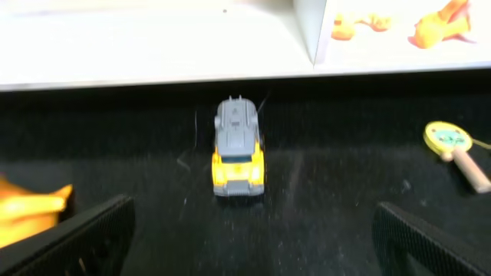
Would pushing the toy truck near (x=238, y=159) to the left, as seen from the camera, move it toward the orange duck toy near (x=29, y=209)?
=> yes
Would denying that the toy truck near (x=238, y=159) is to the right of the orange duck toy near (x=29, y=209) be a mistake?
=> yes
